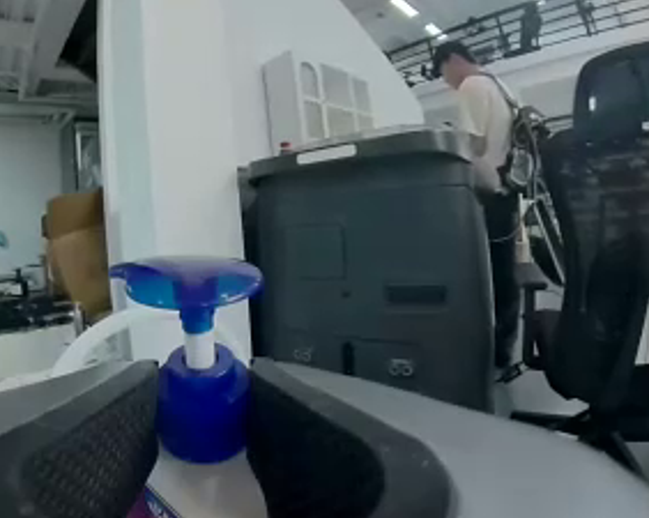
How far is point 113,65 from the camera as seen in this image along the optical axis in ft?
2.227

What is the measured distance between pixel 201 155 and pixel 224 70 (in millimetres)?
242

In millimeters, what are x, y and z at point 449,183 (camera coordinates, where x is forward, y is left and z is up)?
(712, -255, 143)

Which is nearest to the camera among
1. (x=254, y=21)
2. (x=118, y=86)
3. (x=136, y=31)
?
(x=136, y=31)

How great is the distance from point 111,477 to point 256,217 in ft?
2.701

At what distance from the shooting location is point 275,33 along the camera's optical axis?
2.047m

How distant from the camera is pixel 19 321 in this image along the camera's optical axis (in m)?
1.224

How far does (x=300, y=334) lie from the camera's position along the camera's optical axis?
864mm

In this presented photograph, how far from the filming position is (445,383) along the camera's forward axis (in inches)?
29.91

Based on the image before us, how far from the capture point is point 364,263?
76.9 centimetres

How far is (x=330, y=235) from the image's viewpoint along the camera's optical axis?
0.789 meters

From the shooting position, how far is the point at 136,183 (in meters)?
0.669

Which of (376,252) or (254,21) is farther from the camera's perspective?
(254,21)

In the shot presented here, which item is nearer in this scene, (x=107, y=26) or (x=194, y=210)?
(x=194, y=210)

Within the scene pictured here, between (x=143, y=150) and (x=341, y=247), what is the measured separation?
0.476m

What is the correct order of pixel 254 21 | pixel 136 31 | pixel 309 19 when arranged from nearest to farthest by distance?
pixel 136 31
pixel 254 21
pixel 309 19

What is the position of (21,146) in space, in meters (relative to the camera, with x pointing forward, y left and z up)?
(2.542, 3.068, 1.096)

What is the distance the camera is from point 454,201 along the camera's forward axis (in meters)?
0.717

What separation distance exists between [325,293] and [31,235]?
3492mm

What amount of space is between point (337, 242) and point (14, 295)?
159.5cm

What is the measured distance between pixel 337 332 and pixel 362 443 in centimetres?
75.4

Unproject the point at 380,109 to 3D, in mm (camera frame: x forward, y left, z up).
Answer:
(3071, -562, 1315)

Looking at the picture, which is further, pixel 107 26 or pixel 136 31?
pixel 107 26
